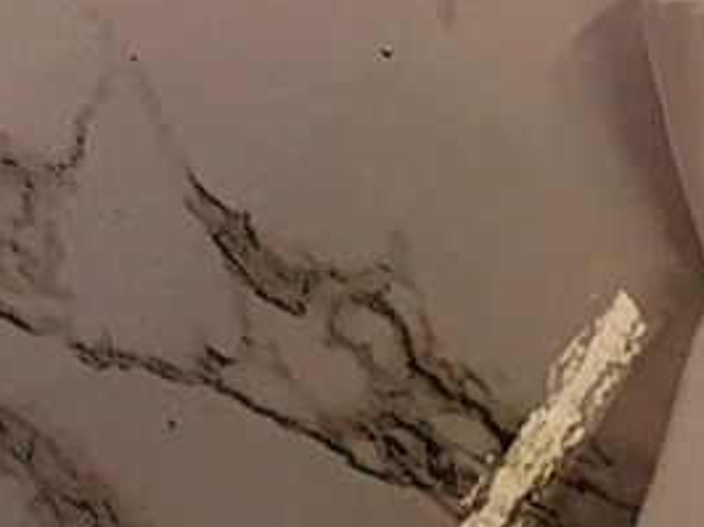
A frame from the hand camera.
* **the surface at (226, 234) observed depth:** 111 millimeters
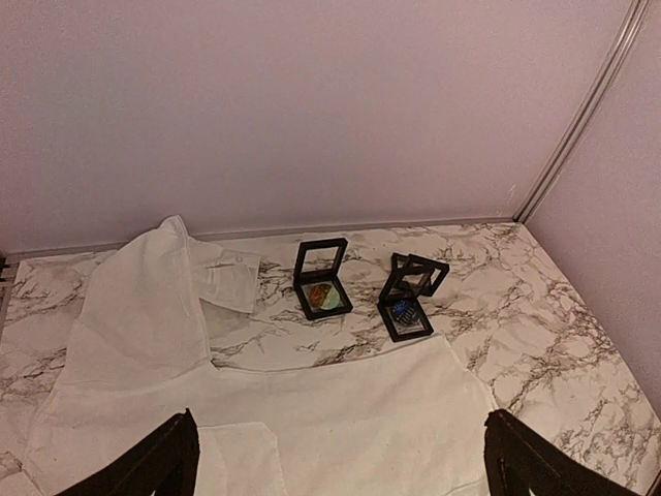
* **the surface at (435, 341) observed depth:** 498 millimeters
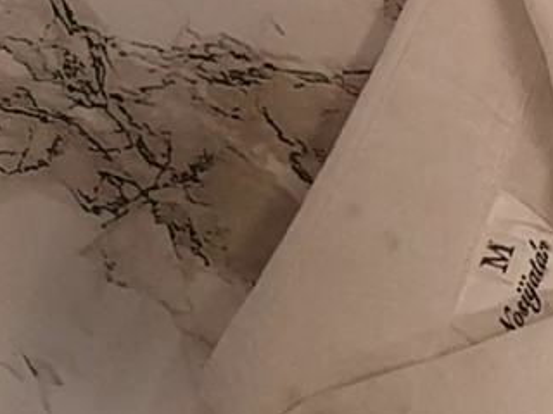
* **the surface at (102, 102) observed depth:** 158 millimeters
